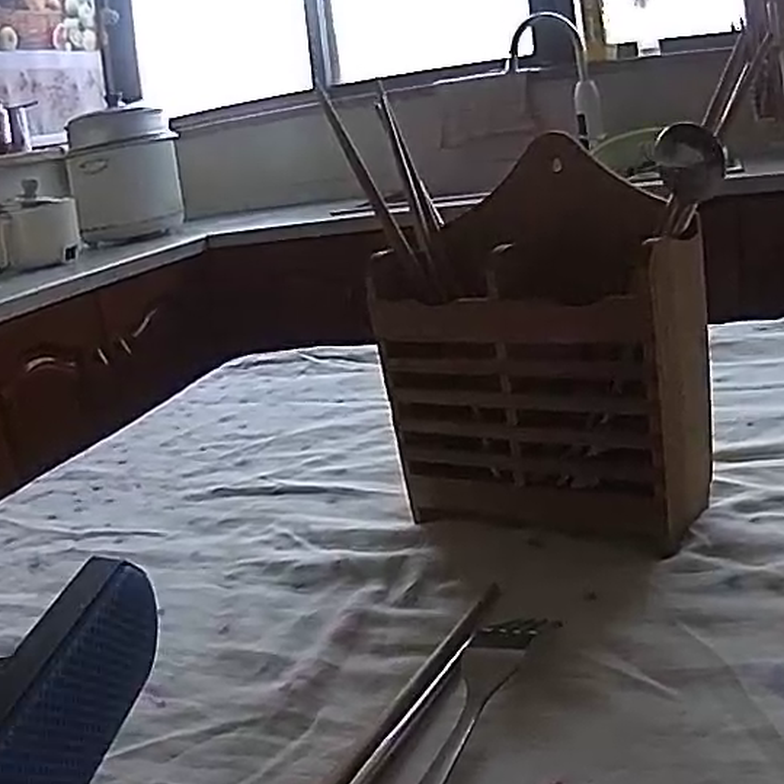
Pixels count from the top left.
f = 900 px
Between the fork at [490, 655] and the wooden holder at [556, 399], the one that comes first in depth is the fork.
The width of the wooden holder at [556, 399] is 15.6 cm.
